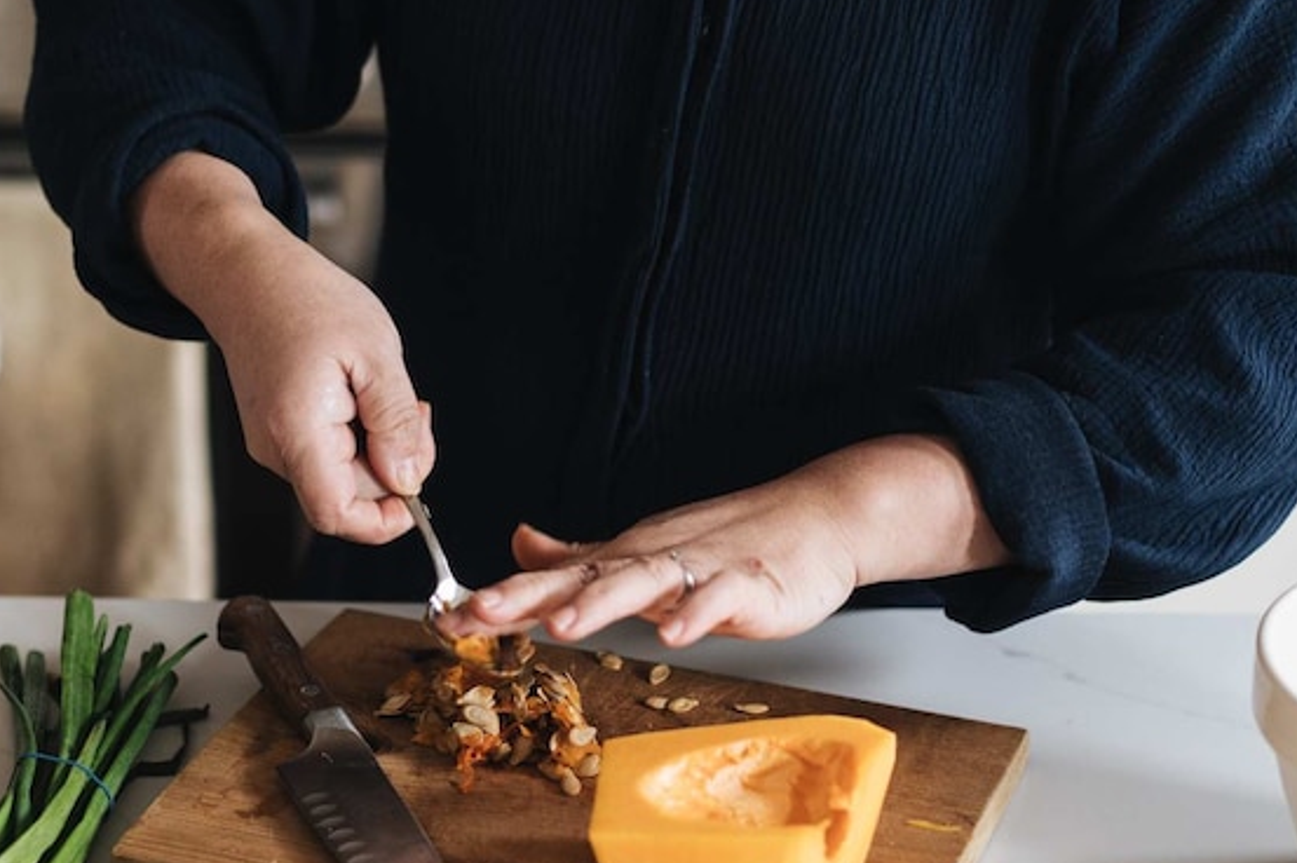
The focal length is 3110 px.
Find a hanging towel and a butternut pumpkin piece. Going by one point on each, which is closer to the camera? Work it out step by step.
Hanging towel: pixel (59, 439), depth ~ 223.0 cm
Butternut pumpkin piece: pixel (744, 807), depth ~ 127.2 cm
Compare the depths: 127.2 < 223.0
Answer: butternut pumpkin piece
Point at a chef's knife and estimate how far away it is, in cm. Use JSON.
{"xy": [343, 786], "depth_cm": 128.5}
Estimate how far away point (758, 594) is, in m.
1.273
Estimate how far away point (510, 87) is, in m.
1.490
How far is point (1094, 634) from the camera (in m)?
1.508
